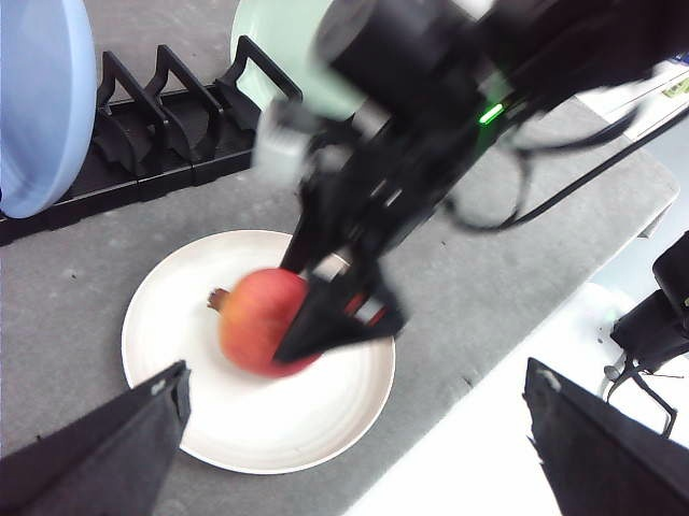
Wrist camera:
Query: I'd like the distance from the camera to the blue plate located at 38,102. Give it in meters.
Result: 0.369 meters.
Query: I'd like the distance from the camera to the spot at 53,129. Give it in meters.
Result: 0.332 meters.
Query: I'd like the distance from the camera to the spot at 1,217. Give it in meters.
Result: 0.365 meters.
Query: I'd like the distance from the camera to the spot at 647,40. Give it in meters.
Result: 0.207 meters.
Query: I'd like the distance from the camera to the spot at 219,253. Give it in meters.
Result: 0.416 meters.
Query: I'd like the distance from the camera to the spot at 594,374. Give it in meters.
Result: 0.489 meters.
